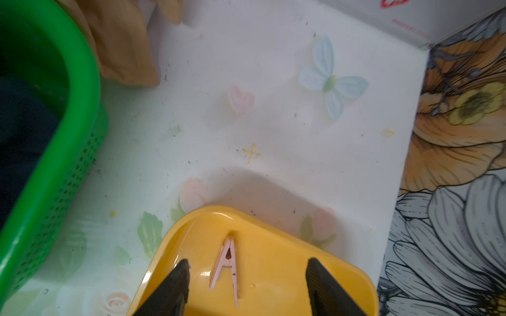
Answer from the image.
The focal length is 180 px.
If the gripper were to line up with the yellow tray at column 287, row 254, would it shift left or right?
right

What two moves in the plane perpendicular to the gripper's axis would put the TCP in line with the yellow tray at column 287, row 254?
51 millimetres right; 119 millimetres down

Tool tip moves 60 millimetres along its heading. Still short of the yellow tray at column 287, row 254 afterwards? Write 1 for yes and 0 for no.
1

